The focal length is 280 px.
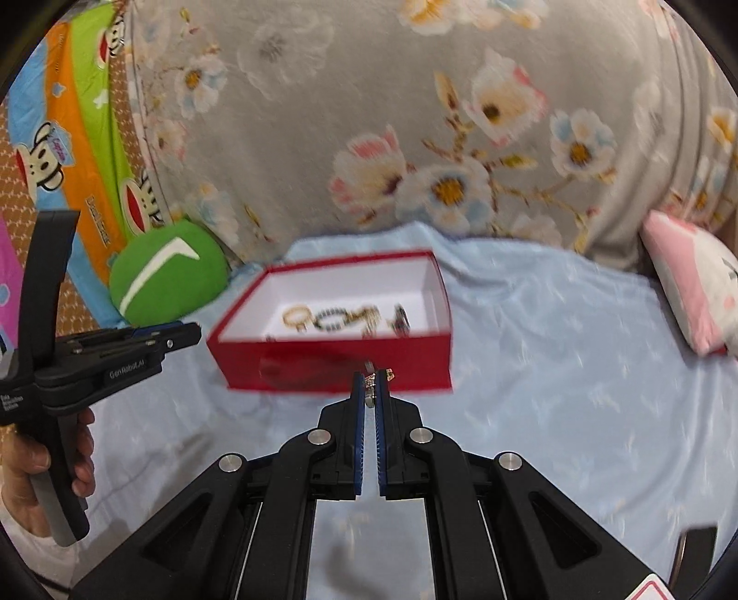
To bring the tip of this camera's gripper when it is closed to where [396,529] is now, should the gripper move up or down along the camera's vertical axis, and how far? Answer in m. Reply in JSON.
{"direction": "down", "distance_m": 0.162}

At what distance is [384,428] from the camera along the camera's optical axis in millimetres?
85

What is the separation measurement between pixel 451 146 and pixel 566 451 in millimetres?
537

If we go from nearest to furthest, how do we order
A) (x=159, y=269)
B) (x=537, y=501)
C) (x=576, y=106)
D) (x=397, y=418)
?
(x=537, y=501) → (x=397, y=418) → (x=576, y=106) → (x=159, y=269)

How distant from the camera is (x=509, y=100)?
1.255 feet

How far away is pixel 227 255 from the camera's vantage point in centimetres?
74.8

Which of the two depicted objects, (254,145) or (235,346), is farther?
(254,145)

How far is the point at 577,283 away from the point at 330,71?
2.095 feet

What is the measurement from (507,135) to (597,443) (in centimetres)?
53.5

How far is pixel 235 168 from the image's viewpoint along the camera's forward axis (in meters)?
0.565

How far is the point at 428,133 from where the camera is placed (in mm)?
469

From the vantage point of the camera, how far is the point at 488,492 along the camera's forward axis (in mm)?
63

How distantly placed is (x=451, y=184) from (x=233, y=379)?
21.27 inches

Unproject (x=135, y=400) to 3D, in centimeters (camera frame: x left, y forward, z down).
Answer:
(43.0, 37.1, 16.5)

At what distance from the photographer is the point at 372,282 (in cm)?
54.5

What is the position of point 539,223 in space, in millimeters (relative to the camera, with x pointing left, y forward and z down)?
(-382, 545, -196)

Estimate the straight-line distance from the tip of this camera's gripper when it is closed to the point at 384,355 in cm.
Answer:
19.4

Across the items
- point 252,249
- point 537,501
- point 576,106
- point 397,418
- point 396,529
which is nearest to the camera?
point 537,501

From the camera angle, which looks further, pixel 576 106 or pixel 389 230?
pixel 389 230

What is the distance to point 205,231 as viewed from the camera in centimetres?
69.7

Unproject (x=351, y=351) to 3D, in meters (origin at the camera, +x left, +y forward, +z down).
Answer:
(0.022, 0.322, 0.047)

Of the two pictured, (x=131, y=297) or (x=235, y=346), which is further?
(x=131, y=297)

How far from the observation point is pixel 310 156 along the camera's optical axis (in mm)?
540

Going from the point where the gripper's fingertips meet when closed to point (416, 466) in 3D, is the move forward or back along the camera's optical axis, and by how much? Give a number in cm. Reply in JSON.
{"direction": "back", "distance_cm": 5.8}

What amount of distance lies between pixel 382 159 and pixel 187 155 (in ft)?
1.640

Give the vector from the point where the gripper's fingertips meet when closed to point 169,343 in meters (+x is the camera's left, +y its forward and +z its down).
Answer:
(0.142, 0.035, -0.013)

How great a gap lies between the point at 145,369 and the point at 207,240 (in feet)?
2.299
